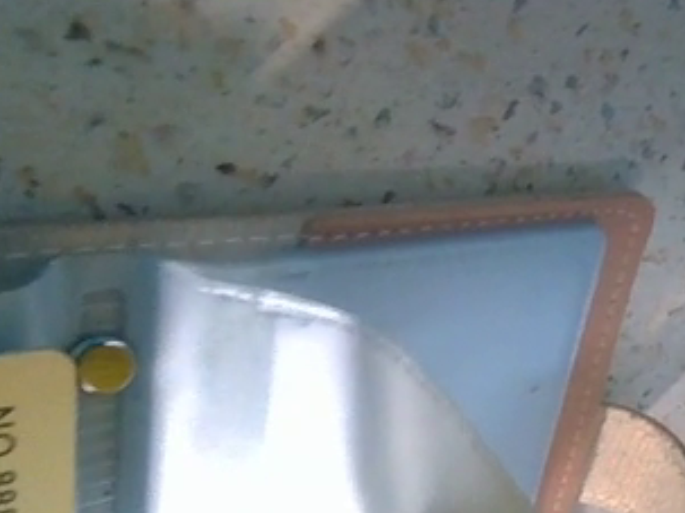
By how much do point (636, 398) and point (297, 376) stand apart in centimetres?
8.2

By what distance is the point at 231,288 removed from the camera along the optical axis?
9.6 cm

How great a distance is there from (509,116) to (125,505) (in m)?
0.065

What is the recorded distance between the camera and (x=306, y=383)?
4.13 inches

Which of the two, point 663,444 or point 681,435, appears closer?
point 663,444

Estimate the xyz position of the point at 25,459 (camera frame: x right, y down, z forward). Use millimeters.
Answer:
(-29, 19, 88)

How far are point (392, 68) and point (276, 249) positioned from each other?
0.025m

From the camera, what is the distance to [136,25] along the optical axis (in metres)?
0.086

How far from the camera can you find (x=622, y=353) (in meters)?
0.150

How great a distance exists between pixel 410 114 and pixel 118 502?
0.054m

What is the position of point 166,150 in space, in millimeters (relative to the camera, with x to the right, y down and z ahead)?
(-17, -11, 93)

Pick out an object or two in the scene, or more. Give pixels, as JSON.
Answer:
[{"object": "clear sleeve", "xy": [423, 455]}]

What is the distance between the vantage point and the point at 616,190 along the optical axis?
13.1 centimetres

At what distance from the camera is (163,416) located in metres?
0.098

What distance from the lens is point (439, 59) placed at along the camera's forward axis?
0.104 meters

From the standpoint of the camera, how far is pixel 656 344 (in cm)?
15.4

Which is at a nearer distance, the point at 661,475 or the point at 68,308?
the point at 68,308

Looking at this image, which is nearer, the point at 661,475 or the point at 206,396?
the point at 206,396
